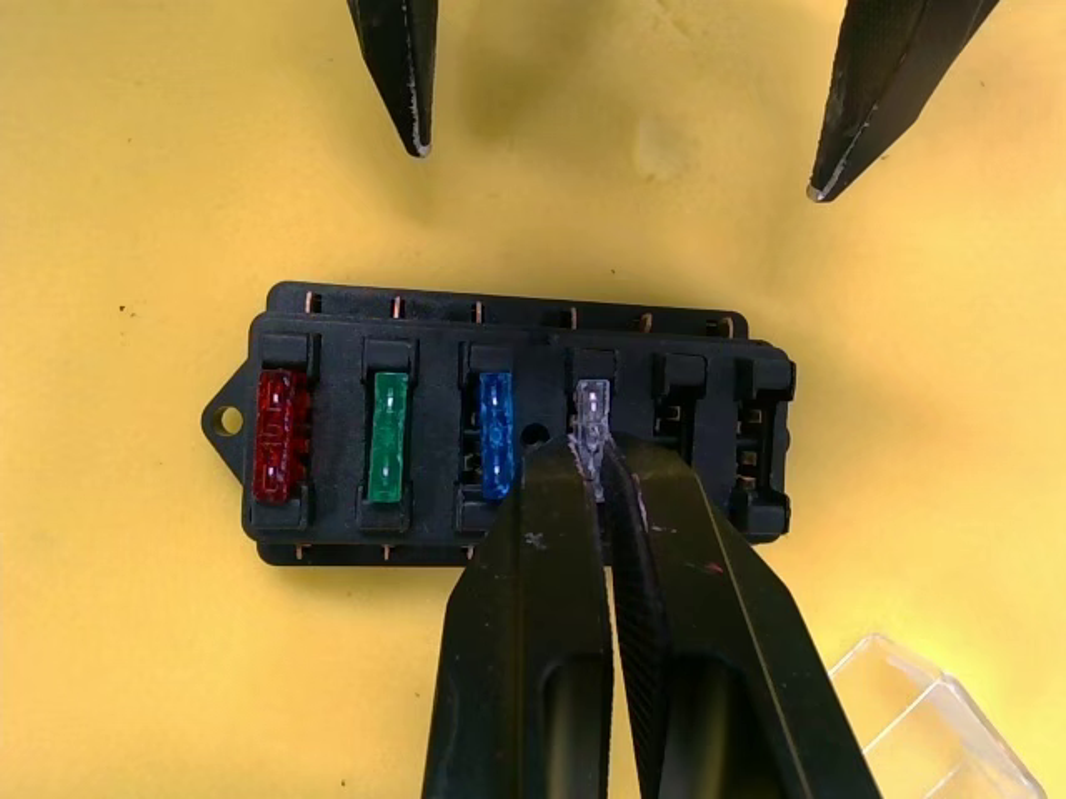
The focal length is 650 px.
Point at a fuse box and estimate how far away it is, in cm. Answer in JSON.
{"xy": [390, 406], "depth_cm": 10.8}
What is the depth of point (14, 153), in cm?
11.9
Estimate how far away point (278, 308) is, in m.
0.115
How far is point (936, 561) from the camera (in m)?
0.145
